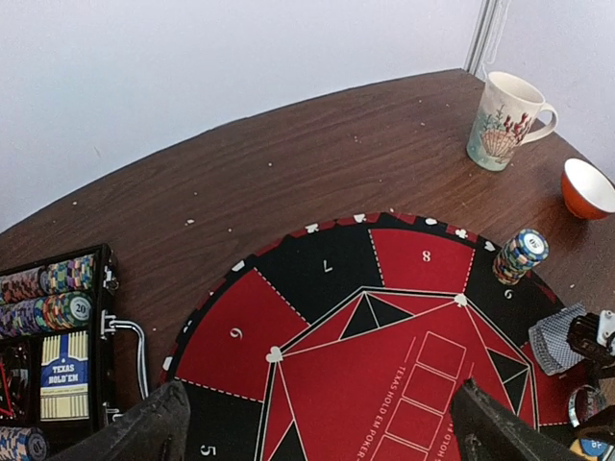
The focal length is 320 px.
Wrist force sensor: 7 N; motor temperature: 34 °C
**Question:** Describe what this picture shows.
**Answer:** A red and black poker mat lies on a brown wooden table with a stack of chips, a mug, a small bowl and an open case of poker supplies around it.

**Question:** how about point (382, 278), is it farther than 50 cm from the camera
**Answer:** No

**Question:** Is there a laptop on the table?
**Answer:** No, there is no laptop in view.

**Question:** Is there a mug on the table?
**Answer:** Yes, there is.

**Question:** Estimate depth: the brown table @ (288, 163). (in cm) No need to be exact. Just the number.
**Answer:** 44

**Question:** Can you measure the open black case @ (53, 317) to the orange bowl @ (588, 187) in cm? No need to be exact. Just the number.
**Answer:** 77

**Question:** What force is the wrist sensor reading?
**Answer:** 7 N

